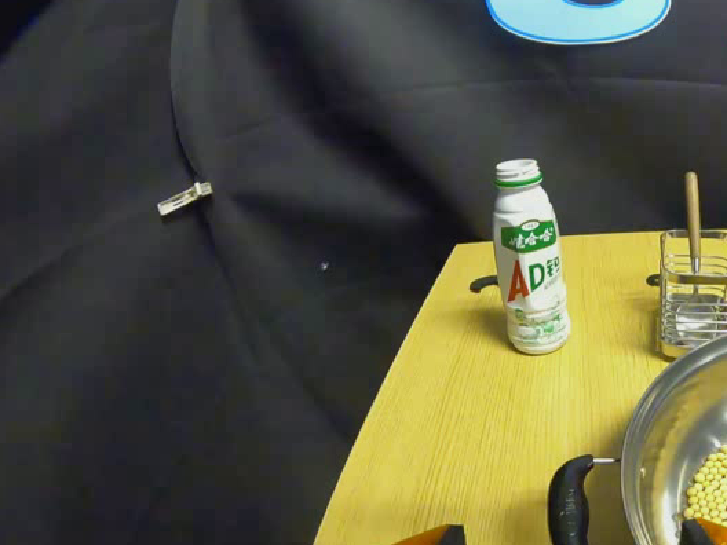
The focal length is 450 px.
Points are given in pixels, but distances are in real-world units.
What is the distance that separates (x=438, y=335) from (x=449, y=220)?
305 mm

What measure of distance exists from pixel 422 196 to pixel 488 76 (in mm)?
239

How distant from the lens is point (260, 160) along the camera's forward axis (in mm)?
722

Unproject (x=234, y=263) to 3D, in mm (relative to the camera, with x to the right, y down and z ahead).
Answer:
(-229, -23, 753)

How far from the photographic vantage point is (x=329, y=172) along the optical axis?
0.72 m

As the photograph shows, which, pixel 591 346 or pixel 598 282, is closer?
pixel 591 346

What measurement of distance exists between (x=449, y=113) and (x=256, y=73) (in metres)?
0.35

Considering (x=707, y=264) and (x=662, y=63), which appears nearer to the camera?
(x=707, y=264)

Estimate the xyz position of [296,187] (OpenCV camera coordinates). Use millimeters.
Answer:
(-121, -158, 731)

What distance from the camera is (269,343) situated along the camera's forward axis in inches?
30.54

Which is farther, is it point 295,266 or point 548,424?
point 295,266

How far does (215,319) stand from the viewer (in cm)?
71.3

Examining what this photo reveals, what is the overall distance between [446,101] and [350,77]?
0.16m

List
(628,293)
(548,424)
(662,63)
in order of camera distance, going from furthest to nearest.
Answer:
(662,63)
(628,293)
(548,424)

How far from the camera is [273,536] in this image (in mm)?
651

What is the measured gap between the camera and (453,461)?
0.30 m

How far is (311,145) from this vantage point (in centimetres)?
70.7

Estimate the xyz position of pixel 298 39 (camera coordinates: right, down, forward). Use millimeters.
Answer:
(-158, -427, 642)

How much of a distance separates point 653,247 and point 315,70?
611 millimetres

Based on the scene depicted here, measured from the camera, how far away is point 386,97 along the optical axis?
64.8 cm

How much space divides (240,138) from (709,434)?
30.65 inches

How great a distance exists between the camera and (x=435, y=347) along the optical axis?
1.443ft

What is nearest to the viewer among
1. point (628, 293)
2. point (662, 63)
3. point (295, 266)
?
point (628, 293)
